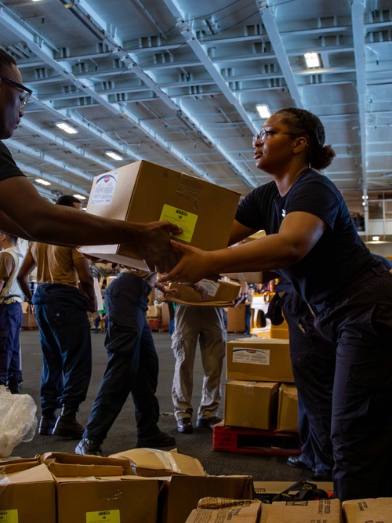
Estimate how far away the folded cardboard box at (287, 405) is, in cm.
360.7
